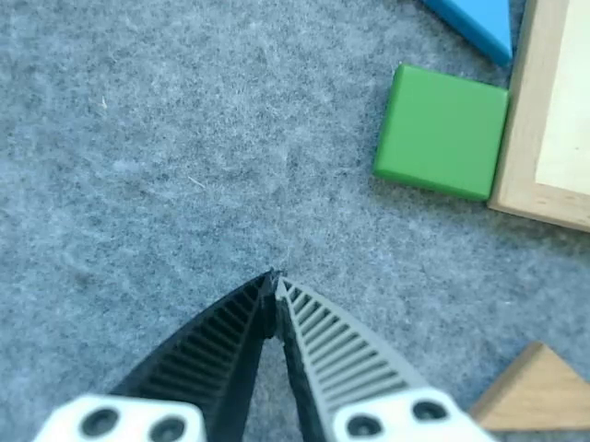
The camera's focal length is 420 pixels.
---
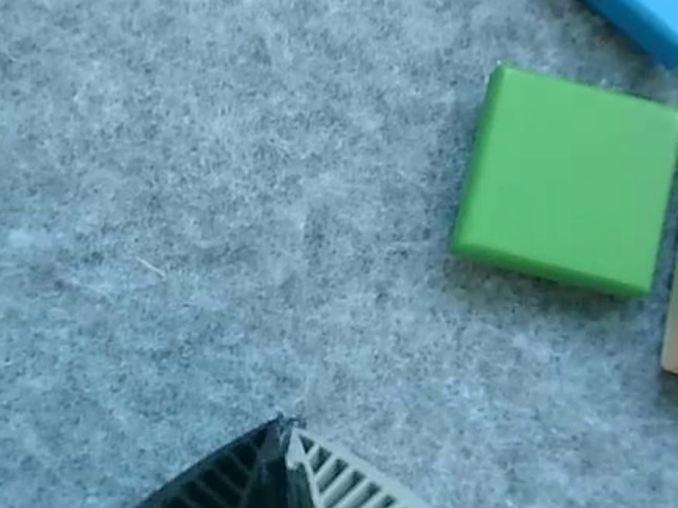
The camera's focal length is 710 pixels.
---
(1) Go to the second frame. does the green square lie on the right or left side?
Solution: right
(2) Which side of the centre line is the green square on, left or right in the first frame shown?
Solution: right
